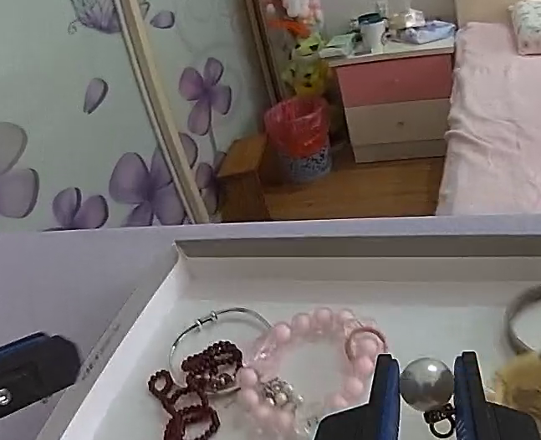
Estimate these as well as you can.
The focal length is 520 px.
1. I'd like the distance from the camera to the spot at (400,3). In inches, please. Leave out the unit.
78.2
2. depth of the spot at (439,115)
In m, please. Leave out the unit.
1.844
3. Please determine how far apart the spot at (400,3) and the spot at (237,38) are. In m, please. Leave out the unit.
0.702
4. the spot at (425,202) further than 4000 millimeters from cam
No.
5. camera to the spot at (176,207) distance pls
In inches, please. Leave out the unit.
69.7
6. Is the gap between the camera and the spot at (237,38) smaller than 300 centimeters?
Yes.
